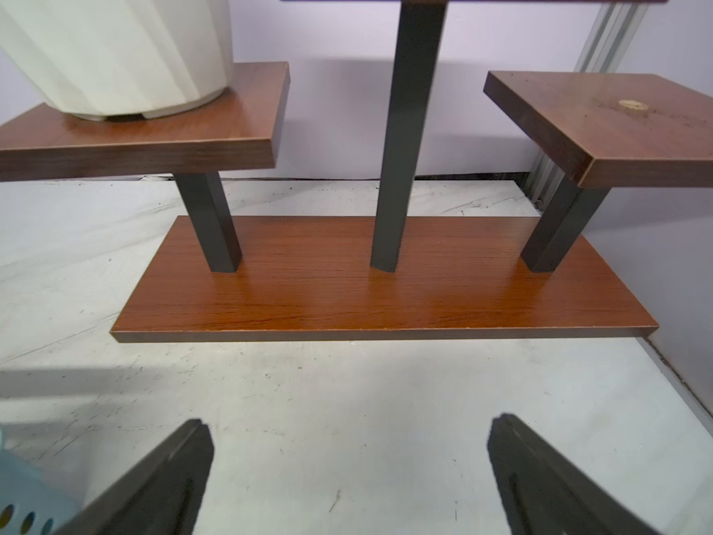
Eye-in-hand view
Is the light-blue basket located at (36,509) sitting left or right of the fingertips?
Hmm, left.
What's the remaining forward stroke to the light-blue basket located at (36,509)? No need to be exact.
Still 2 cm.
